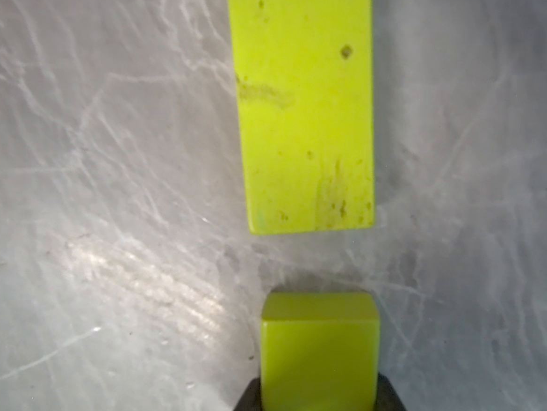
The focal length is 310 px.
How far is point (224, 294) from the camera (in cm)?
9.1
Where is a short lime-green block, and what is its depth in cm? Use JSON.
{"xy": [319, 329], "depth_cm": 7.9}
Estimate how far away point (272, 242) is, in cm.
8.9
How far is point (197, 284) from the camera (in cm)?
9.1
